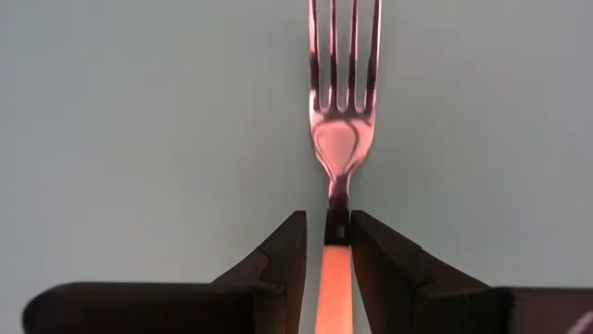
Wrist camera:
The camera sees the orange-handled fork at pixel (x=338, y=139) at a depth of 11 cm.
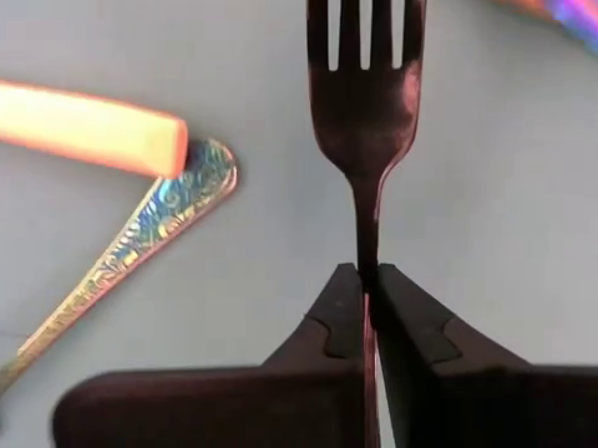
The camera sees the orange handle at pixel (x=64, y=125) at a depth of 13 cm.
